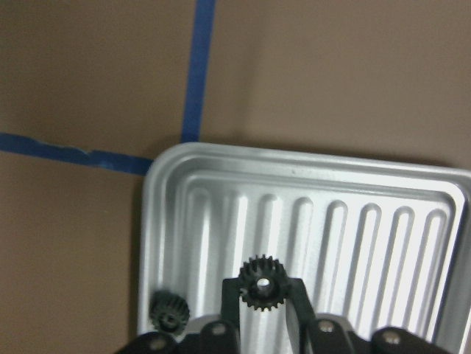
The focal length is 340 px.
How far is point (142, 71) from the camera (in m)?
0.20
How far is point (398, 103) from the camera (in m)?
0.21
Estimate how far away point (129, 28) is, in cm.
19.4
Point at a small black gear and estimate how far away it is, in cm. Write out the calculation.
Position in the image: (262, 276)
Edges: (260, 258), (267, 307)
Size in pixels = √((267 − 260)² + (307 − 258)²) = 49 px
True size ≈ 2.2 cm
Depth = focal length × true size ÷ size in pixels = 340 × 2.2 ÷ 49 = 15.3 cm
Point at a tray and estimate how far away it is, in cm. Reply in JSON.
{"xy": [373, 232], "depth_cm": 22.0}
